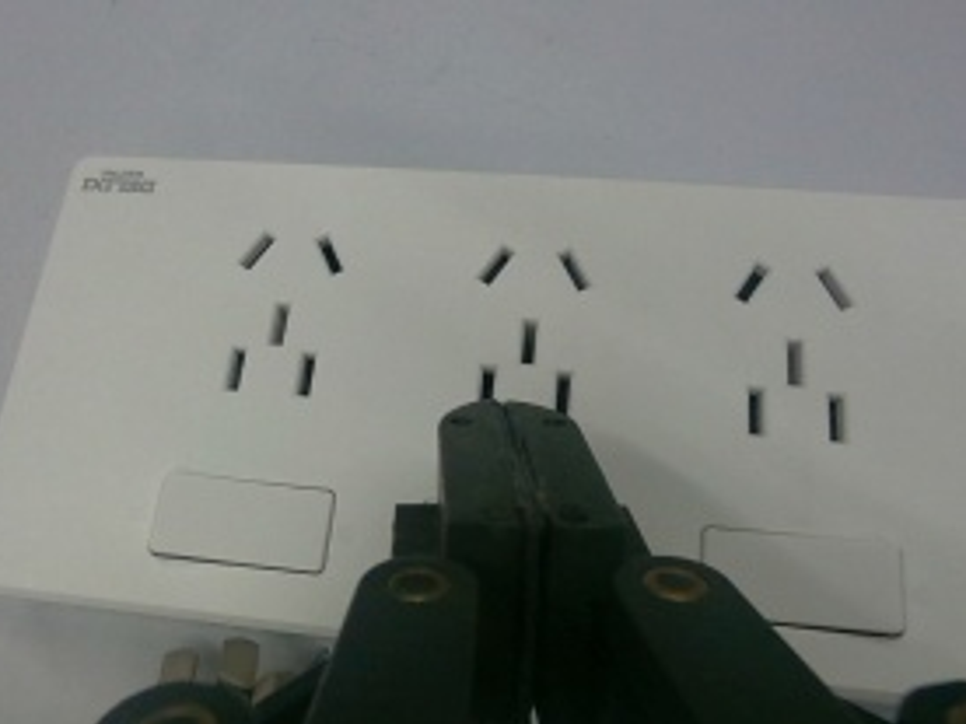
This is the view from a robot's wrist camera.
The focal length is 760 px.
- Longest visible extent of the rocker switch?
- 0.03m
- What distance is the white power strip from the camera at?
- 0.13m
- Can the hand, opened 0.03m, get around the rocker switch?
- Yes
